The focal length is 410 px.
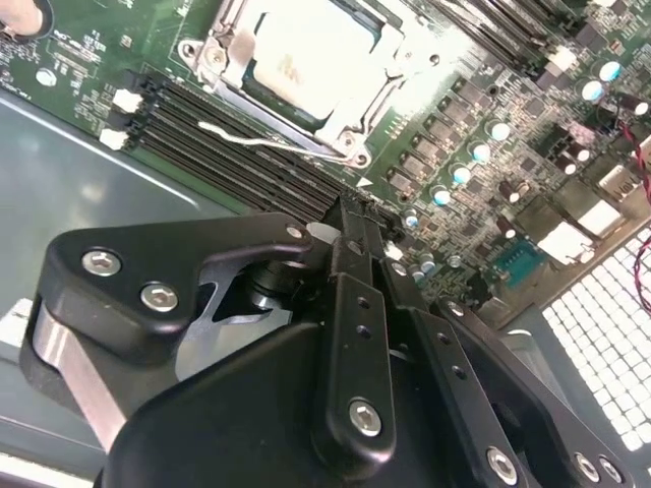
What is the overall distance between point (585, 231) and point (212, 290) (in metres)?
0.183

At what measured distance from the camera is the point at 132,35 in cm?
17.5

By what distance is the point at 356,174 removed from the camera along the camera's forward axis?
0.686 ft

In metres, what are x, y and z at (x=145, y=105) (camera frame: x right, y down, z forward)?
(-0.080, -0.062, 0.180)

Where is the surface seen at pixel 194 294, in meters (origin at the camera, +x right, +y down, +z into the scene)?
(-0.024, 0.010, 0.075)

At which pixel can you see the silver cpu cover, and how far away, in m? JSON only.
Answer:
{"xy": [227, 53], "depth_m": 0.173}

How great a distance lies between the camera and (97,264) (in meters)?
0.070

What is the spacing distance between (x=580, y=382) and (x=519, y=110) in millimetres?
126

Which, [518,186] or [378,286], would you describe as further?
[518,186]

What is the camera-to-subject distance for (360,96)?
18.2cm

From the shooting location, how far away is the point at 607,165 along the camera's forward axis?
0.193 meters

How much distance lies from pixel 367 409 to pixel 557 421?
5.0cm

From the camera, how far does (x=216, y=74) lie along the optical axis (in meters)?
0.181

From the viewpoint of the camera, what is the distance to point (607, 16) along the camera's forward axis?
0.552ft

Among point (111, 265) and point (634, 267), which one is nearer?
point (111, 265)

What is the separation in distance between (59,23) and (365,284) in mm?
179

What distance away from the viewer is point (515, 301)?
0.738 ft

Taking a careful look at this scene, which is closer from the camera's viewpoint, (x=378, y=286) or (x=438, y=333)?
(x=438, y=333)
